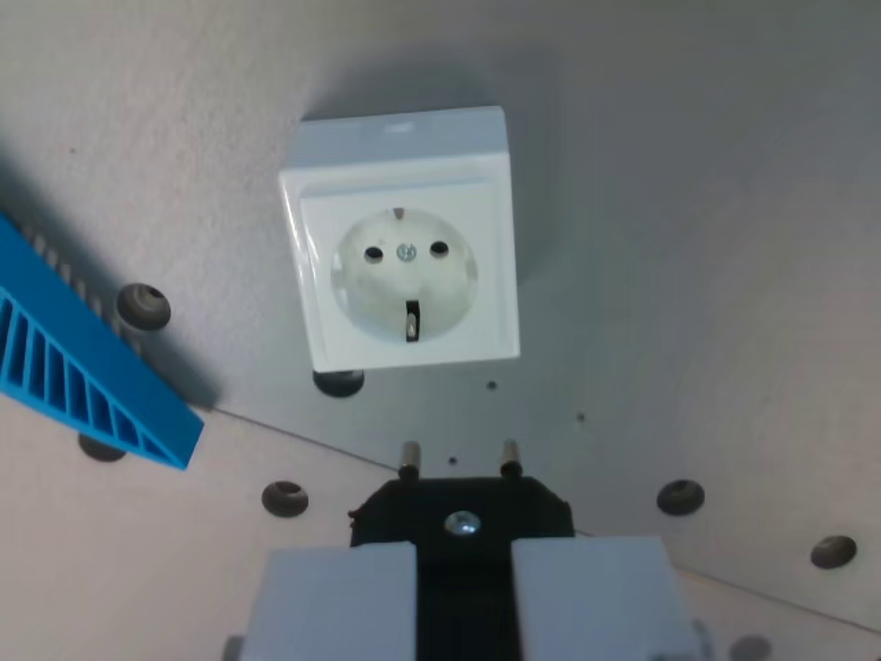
> Quick one: is the white socket at (x=399, y=198) under 10 cm wide? (Y/N)
Y
> Please compute the straight-line distance between the white socket at (x=399, y=198) and the grey metal plate at (x=695, y=150). Use cm.
10.2 cm
> Who is nearer to the camera, the grey metal plate at (x=695, y=150) or the white socket at (x=399, y=198)?
the white socket
